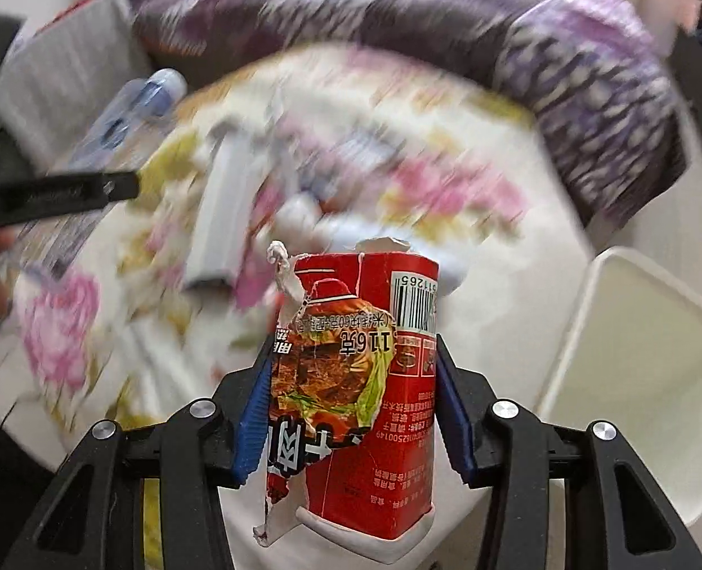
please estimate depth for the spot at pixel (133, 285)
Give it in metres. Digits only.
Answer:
0.295
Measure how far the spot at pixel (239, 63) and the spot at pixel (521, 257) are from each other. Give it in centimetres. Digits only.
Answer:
84.7
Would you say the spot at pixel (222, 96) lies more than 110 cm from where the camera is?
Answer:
no
